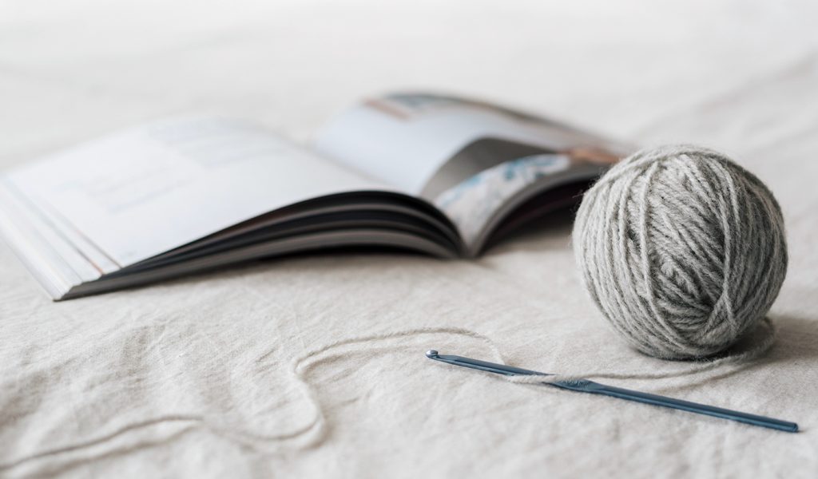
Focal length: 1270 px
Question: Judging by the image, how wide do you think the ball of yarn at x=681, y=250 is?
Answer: I'd say 0.079 meters.

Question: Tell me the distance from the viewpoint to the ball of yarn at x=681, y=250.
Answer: I'd say 0.464 meters.

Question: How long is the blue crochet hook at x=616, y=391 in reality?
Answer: Around 0.134 meters long.

